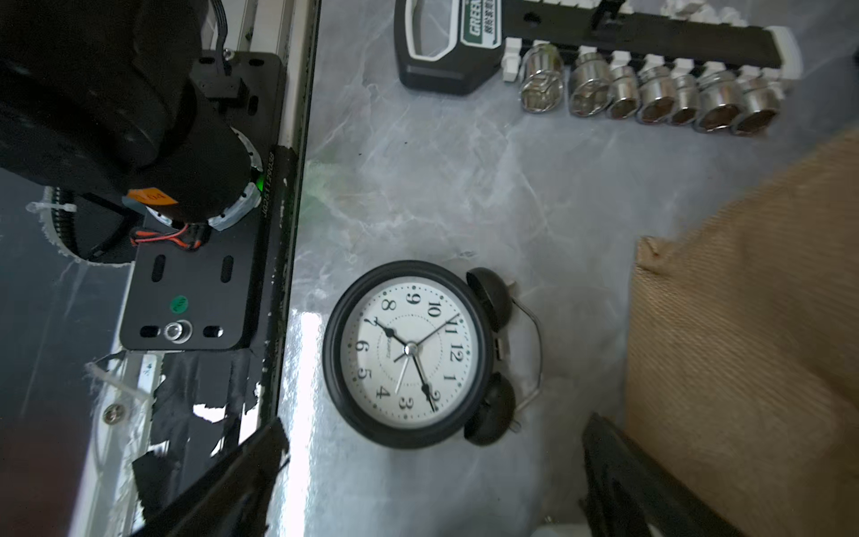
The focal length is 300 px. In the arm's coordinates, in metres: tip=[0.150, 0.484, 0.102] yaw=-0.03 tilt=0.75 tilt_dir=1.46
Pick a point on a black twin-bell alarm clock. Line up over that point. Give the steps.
Black twin-bell alarm clock: pixel (409, 353)
Spot straight below the gripper: (421, 413)
Offset right in the picture ≈ -0.007 m
Offset up in the picture ≈ 0.026 m
Picture right, in the arm's axes = (cos(yaw), sin(yaw)) = (cos(-0.03), sin(-0.03)) = (1.000, -0.030)
Picture up, in the arm's axes = (-sin(yaw), cos(yaw)) = (0.030, 1.000)
Move = offset right × picture right + offset up × picture up = -0.007 × (1.000, -0.030) + 0.026 × (0.030, 1.000) = (-0.006, 0.026) m
Target = tip + move = (0.150, 0.484) + (-0.006, 0.026) = (0.144, 0.510) m
Distance to move = √((-0.006)² + 0.026²) = 0.027 m
Lined up before moving (within 0.02 m)? 0.027 ≥ 0.02, so no
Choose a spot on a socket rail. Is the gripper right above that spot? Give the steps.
Socket rail: pixel (650, 93)
Spot straight below the gripper: (421, 413)
Offset right in the picture ≈ 0.167 m
Offset up in the picture ≈ 0.200 m
Picture right, in the arm's axes = (cos(yaw), sin(yaw)) = (cos(-0.03), sin(-0.03)) = (1.000, -0.030)
Picture up, in the arm's axes = (-sin(yaw), cos(yaw)) = (0.030, 1.000)
Move = offset right × picture right + offset up × picture up = 0.167 × (1.000, -0.030) + 0.200 × (0.030, 1.000) = (0.173, 0.195) m
Target = tip + move = (0.150, 0.484) + (0.173, 0.195) = (0.323, 0.679) m
Distance to move = √(0.173² + 0.195²) = 0.261 m
Lined up (within 0.02 m)? 0.261 ≥ 0.02, so no
